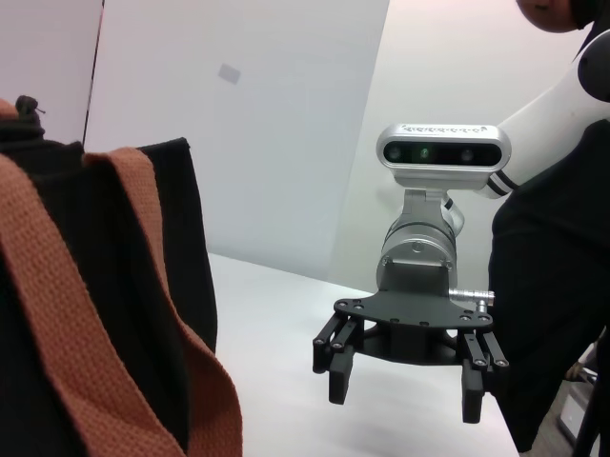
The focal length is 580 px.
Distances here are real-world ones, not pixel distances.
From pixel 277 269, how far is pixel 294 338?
27.3cm

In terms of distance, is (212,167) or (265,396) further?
(212,167)

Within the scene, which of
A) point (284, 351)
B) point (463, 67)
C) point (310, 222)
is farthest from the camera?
point (463, 67)

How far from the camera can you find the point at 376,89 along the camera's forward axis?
151.2cm

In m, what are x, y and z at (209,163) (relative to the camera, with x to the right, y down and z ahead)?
(-0.135, -0.103, 0.879)

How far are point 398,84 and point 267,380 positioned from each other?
1174mm

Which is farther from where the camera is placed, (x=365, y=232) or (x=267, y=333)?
(x=365, y=232)

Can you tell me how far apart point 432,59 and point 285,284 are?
93.2 cm

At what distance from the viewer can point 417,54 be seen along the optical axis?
148.3cm

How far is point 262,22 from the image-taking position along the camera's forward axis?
2.708ft

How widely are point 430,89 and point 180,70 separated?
0.83m

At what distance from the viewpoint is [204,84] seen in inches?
33.52

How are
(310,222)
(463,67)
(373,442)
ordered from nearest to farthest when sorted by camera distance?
(373,442)
(310,222)
(463,67)

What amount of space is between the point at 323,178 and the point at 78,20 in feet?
1.32

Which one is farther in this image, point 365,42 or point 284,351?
point 365,42

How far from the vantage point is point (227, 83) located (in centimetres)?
84.9

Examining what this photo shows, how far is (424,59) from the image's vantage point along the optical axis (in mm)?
1483

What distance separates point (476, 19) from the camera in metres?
1.45

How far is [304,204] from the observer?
885 mm

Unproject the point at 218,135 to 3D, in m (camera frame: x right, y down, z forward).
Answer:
(-0.119, -0.143, 0.869)

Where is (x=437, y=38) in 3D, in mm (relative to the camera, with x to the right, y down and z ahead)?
(349, -484, 1469)

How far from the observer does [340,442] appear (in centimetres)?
40.9

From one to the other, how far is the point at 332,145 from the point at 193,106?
8.40 inches
